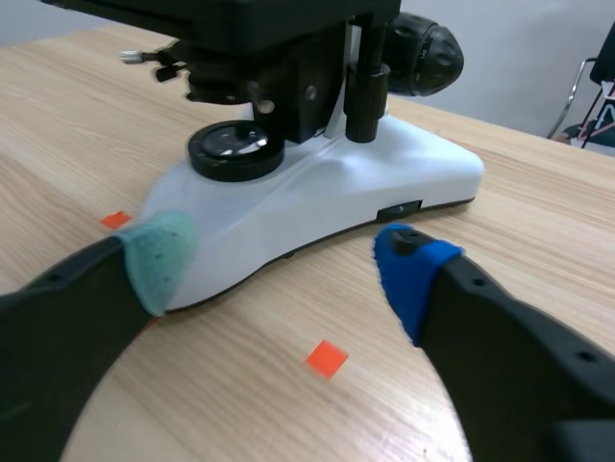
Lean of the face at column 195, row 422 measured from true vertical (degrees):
90°
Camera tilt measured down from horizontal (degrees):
42°
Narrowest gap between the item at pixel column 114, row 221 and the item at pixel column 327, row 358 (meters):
0.196m
